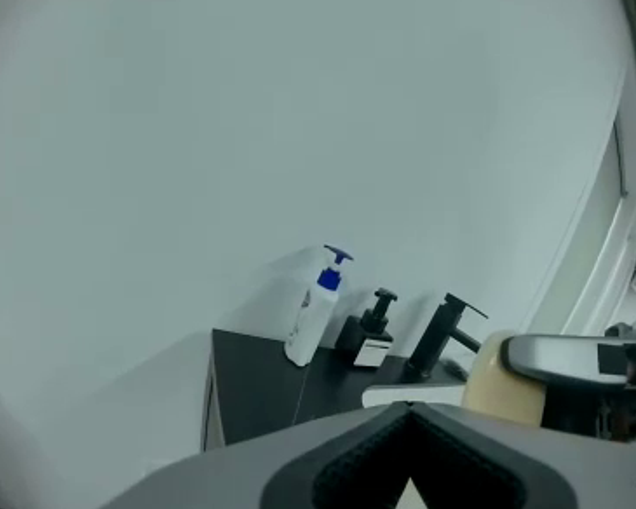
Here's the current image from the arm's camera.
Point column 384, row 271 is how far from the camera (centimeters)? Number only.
46.4

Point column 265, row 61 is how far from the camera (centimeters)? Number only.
31.5

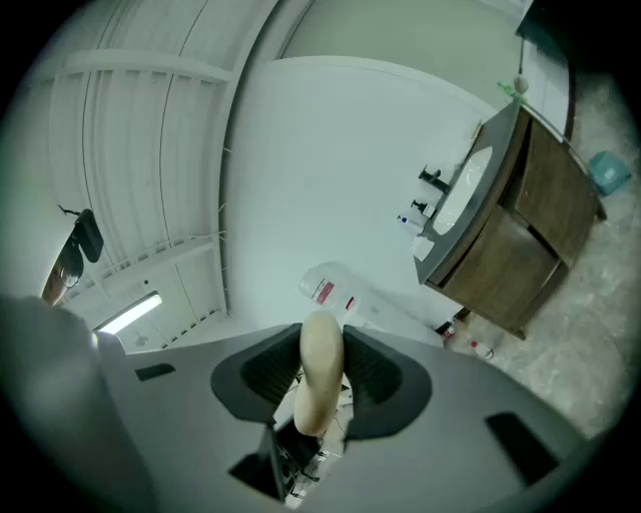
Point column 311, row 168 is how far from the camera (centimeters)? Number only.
105.1

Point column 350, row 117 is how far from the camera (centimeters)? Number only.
78.0

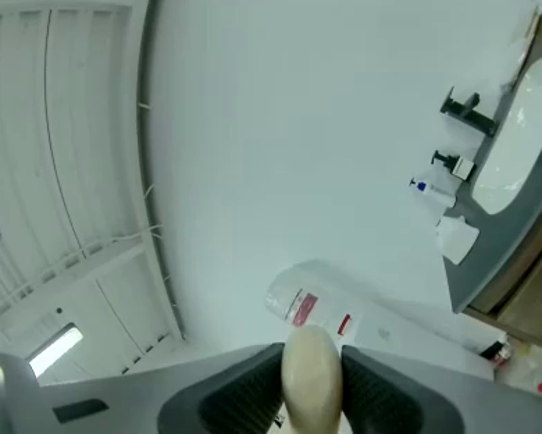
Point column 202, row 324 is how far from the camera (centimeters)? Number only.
262.1

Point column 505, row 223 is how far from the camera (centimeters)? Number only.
24.4

